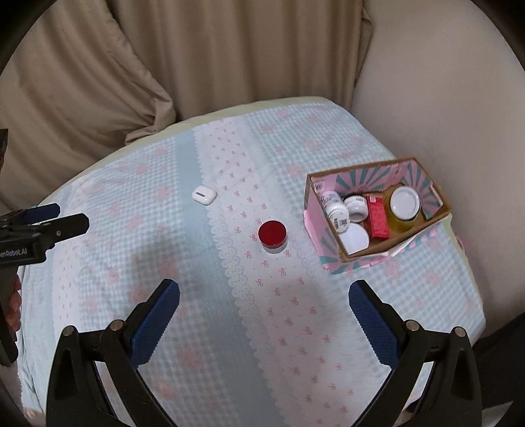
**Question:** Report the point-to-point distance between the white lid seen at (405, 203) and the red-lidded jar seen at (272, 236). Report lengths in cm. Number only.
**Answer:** 28.7

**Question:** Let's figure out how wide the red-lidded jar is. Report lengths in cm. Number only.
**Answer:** 5.0

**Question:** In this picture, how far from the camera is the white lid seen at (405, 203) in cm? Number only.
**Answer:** 34.1

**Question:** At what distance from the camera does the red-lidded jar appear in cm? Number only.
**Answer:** 36.7

